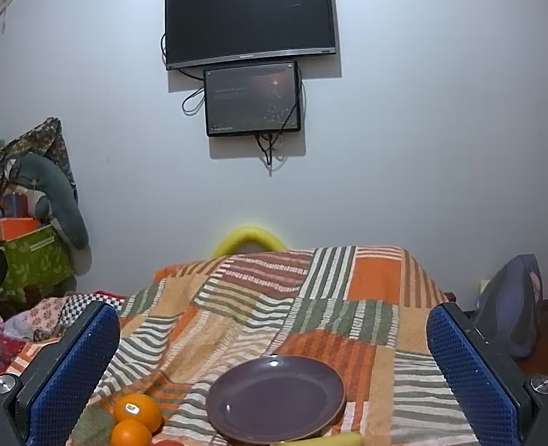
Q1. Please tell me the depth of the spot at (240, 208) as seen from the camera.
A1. 159 centimetres

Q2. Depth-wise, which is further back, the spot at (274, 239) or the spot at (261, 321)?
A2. The spot at (274, 239)

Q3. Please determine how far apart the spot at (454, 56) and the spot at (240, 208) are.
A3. 117 centimetres

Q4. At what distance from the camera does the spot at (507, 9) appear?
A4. 122 centimetres

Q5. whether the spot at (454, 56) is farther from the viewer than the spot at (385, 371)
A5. Yes

